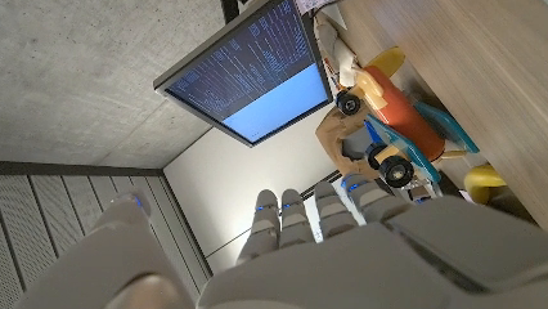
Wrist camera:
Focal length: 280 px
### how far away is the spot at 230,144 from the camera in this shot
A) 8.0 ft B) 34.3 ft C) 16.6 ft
A

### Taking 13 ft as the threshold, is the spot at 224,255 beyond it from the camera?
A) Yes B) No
B

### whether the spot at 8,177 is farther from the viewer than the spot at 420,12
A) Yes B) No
A

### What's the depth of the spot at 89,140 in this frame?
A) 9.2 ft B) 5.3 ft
B

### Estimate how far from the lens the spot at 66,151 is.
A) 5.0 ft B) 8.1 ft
A

